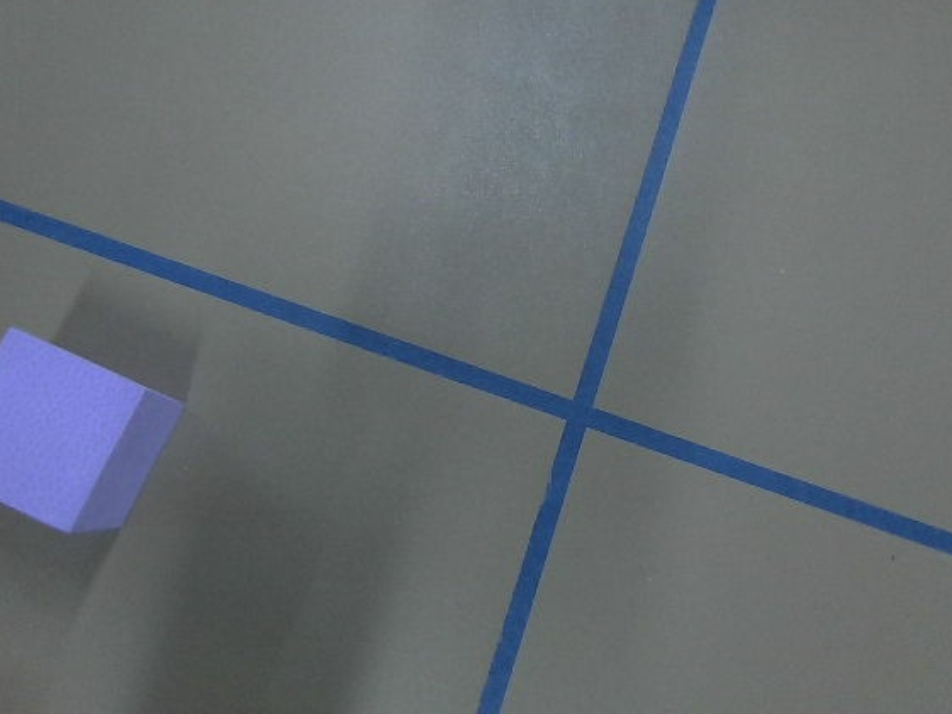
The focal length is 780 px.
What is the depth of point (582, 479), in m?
0.376
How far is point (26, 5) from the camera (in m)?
0.406
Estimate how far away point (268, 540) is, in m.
0.359
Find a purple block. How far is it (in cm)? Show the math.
Location: (51, 429)
Opposite edges: (18, 513), (91, 361)
Size in pixels = sqrt((91 - 18)^2 + (513 - 361)^2) = 169 px
Physical size ≈ 6.3 cm
Distance = focal length * physical size / size in pixels = 780 * 6.3 / 169 = 29.1 cm
